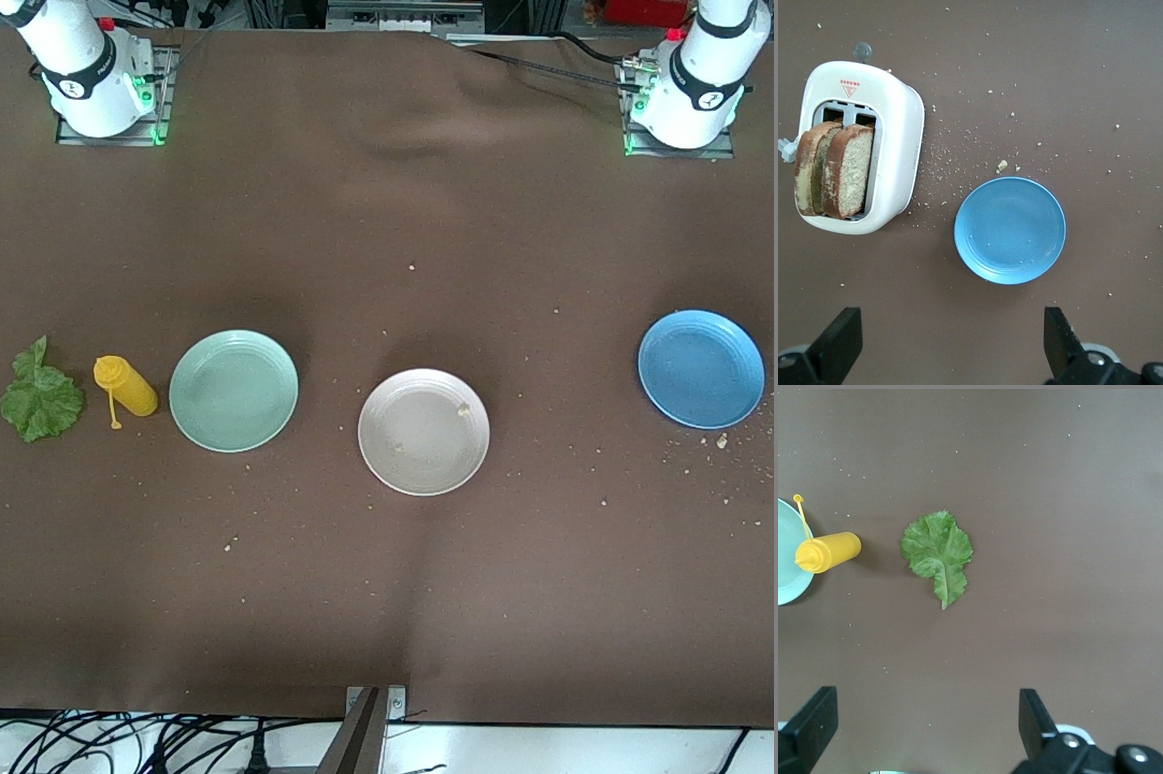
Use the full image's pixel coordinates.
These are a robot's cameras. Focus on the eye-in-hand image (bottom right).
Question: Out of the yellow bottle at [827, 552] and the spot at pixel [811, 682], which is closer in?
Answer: yellow bottle at [827, 552]

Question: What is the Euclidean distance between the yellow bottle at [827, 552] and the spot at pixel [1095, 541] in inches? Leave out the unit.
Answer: 17.3

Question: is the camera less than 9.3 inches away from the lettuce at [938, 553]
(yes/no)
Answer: No.

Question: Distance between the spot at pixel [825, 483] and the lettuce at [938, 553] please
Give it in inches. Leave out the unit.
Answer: 9.0

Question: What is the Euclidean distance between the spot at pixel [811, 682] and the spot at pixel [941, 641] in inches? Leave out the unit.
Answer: 10.9

